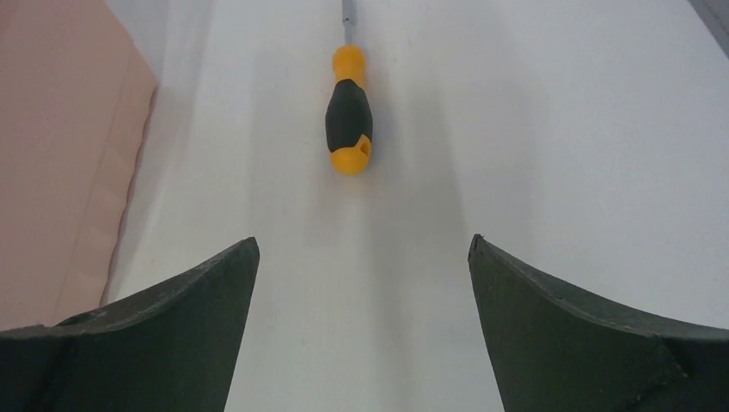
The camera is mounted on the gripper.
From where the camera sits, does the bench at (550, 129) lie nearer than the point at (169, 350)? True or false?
false
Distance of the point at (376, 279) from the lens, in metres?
I'd say 0.220m.
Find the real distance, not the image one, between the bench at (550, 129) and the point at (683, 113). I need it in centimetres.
Straight line: 7.8cm.
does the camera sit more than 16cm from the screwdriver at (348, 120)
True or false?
true
